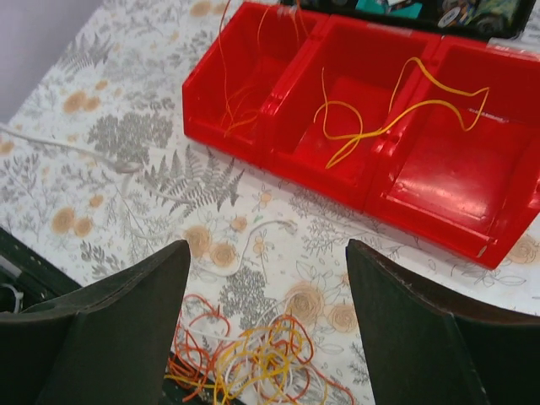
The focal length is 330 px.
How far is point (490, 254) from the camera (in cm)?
27.1
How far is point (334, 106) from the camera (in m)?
0.406
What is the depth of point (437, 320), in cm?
7.0
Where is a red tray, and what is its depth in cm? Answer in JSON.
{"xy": [460, 189], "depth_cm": 33.1}
